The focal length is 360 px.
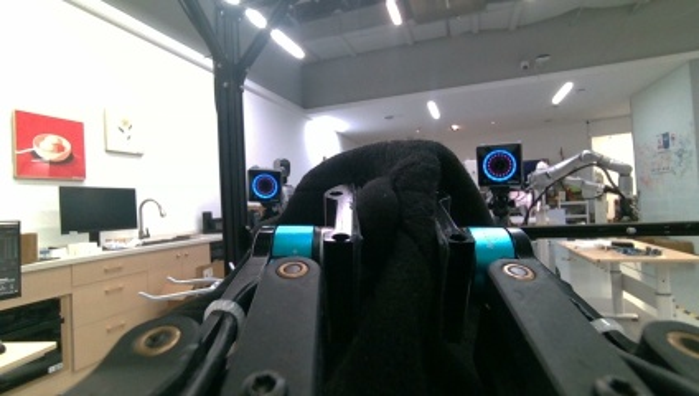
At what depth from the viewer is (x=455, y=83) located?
18.178ft

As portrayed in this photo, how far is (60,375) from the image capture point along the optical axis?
226.8cm

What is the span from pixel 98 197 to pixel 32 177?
0.453 m

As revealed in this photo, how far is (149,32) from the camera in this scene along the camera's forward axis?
11.832 ft

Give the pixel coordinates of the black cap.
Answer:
[396, 273]

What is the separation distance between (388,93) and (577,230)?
510.3 cm

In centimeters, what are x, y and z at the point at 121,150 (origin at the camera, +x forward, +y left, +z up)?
(323.2, 207.9, 42.8)

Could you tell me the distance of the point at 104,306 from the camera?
255.7cm

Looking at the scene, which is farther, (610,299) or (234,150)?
(610,299)

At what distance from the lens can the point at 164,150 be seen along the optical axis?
3.661 m

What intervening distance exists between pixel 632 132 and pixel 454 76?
3146 millimetres

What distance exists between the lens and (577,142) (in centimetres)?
608.2

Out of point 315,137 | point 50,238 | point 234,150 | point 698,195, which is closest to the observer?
point 234,150

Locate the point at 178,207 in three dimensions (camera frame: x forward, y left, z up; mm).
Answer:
(3748, 1796, -95)

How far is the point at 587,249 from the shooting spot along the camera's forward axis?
9.260 ft

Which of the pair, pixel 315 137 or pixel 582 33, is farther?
pixel 315 137

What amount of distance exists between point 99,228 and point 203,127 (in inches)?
67.10

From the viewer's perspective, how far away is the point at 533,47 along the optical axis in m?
5.183
